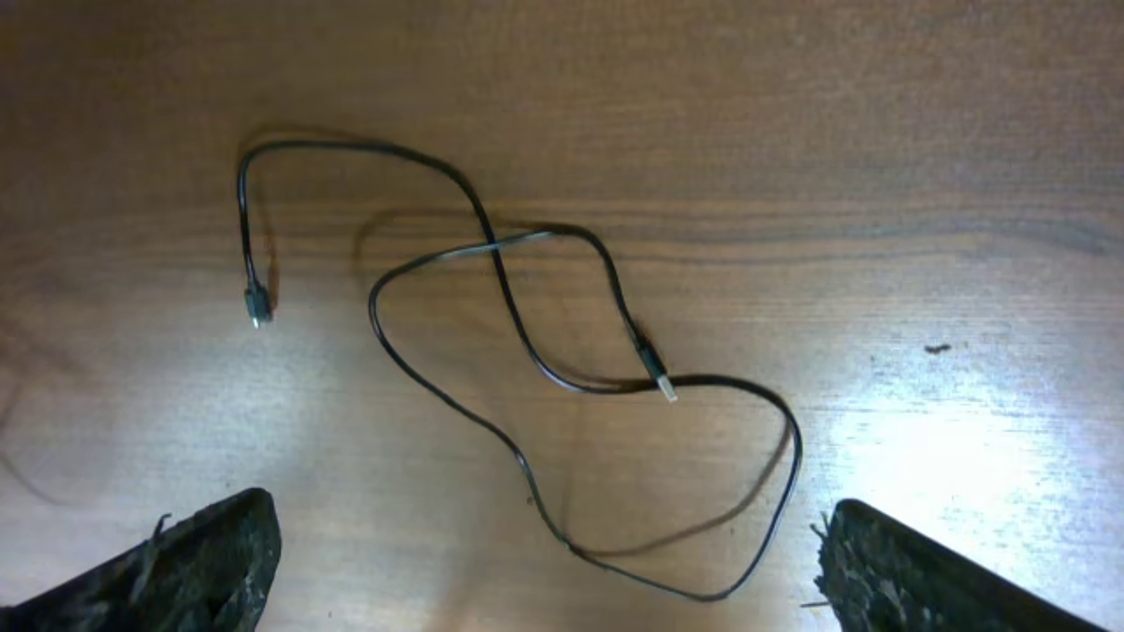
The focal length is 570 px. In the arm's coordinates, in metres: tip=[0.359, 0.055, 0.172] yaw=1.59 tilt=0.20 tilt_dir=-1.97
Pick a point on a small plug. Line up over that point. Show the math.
Small plug: pixel (259, 308)
Where the gripper would land: (633, 259)
Gap right in the picture ~ -0.202 m
Gap up in the picture ~ -0.037 m
Picture right, in the arm's axes = (cos(yaw), sin(yaw)) = (cos(1.59), sin(1.59)) = (-0.019, 1.000)
Picture up, in the arm's axes = (-sin(yaw), cos(yaw)) = (-1.000, -0.019)
Move = gap right * picture right + gap up * picture up = -0.202 * (-0.019, 1.000) + (-0.037) * (-1.000, -0.019) = (0.041, -0.201) m
New position = tip + move = (0.359, 0.055) + (0.041, -0.201) = (0.400, -0.146) m
Length of the move = sqrt(0.041**2 + (-0.201)**2) = 0.205 m
Lined up to begin with (within 0.02 m)? 0.205 >= 0.02, so no
